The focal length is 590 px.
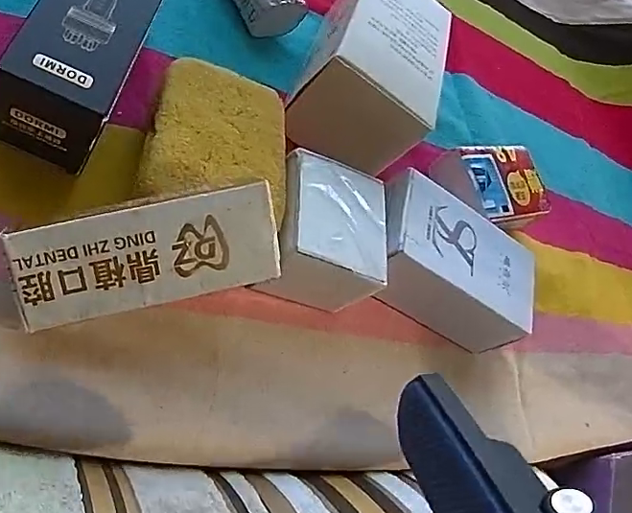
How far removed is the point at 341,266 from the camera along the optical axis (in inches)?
7.84

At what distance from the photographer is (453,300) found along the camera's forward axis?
0.236m

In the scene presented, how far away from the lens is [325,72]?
22.0cm

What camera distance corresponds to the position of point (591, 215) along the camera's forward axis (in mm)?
400

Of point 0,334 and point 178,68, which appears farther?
point 178,68

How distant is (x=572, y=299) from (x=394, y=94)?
0.197 meters

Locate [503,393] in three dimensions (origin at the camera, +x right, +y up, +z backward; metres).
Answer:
(0.094, -0.067, -0.276)

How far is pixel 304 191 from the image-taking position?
201 millimetres

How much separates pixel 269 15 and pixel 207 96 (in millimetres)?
80

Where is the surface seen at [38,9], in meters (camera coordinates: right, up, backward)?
(-0.086, 0.079, -0.161)

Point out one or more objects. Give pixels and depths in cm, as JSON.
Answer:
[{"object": "black DORMI box", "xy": [77, 51], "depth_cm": 16.4}, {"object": "red packet", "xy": [492, 180], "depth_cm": 28.1}, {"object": "beige Ding Zhi Dental box", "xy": [142, 257], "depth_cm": 16.0}, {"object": "silver box", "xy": [334, 238], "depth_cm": 20.1}, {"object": "yellow sponge", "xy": [214, 128], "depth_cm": 19.4}, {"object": "logo", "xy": [463, 262], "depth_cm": 23.5}]

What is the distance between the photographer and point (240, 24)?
0.865 ft

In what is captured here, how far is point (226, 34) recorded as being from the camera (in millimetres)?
256

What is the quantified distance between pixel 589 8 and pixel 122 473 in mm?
585

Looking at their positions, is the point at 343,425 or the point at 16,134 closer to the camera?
the point at 16,134

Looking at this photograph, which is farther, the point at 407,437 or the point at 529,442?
the point at 529,442

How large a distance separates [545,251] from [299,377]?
0.648ft

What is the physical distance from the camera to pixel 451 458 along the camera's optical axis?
9.6cm
